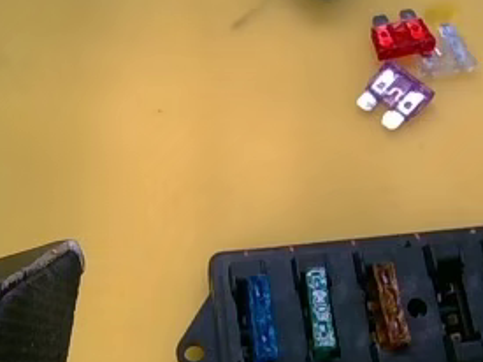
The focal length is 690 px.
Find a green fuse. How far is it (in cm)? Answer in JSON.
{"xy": [324, 347], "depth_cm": 15.0}
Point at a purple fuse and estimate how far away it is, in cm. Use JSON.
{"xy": [394, 86], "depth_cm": 21.7}
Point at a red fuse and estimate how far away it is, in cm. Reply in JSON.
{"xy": [406, 37], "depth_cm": 21.9}
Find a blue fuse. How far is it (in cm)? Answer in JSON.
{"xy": [262, 329], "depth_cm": 15.5}
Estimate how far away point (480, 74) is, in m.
0.22
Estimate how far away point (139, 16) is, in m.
0.22
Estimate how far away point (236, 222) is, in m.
0.20
